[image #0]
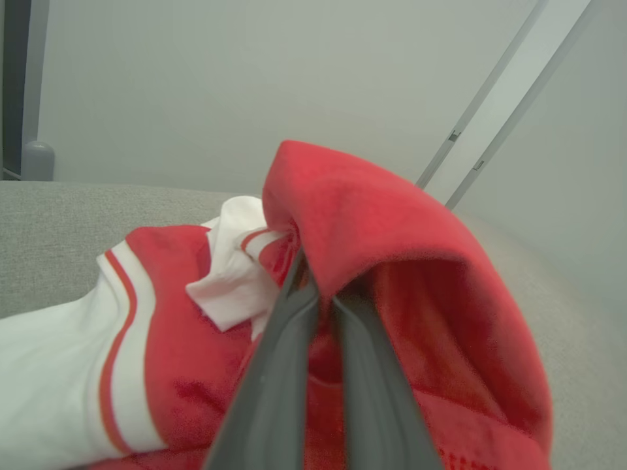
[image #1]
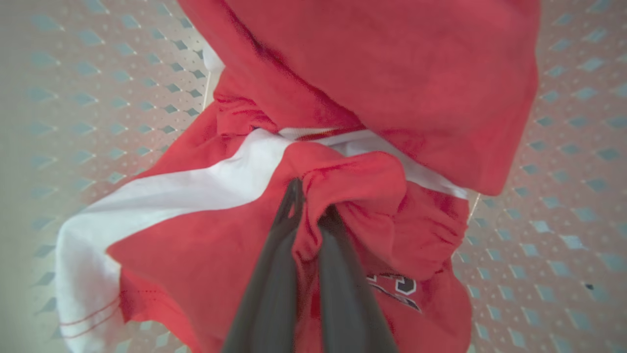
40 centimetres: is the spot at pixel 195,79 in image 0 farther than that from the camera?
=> yep
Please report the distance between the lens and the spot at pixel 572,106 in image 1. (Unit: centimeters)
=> approx. 9.1 centimetres
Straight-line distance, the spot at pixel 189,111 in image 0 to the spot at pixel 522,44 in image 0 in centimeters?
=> approx. 100.7 centimetres
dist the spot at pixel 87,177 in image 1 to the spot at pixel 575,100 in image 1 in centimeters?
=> approx. 22.2 centimetres
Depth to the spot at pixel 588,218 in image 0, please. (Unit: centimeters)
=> approx. 81.7 centimetres
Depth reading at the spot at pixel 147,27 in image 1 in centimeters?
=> approx. 12.4 centimetres
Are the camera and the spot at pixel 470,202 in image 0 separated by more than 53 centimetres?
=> yep
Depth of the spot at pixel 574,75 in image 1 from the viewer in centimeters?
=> approx. 9.1 centimetres
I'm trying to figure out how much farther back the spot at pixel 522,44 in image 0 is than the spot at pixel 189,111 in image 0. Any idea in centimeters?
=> approx. 37.1 centimetres
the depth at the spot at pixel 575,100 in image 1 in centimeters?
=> approx. 9.1 centimetres
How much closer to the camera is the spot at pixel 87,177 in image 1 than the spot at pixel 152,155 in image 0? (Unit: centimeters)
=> 46.1 centimetres
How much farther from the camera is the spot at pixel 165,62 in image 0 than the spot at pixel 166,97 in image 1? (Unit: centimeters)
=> 34.0 centimetres
